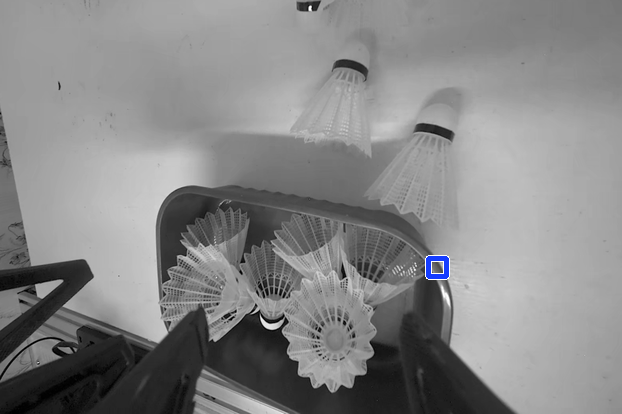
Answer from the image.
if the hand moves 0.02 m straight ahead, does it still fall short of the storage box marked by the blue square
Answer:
yep
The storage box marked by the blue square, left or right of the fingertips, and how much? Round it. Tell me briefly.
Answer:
About 0.08 m to the right, I think.
